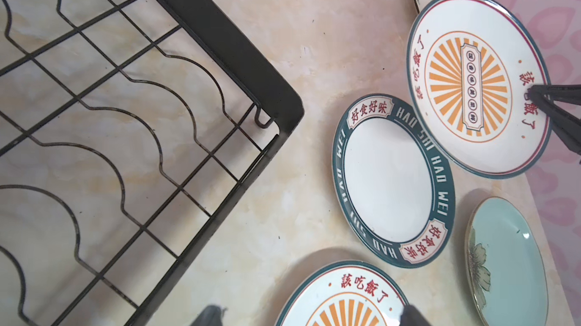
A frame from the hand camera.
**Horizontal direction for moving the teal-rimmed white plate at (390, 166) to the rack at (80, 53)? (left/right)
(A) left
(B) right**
A

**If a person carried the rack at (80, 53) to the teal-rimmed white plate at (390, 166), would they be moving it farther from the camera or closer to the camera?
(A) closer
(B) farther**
B

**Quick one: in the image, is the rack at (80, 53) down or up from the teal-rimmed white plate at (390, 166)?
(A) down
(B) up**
B

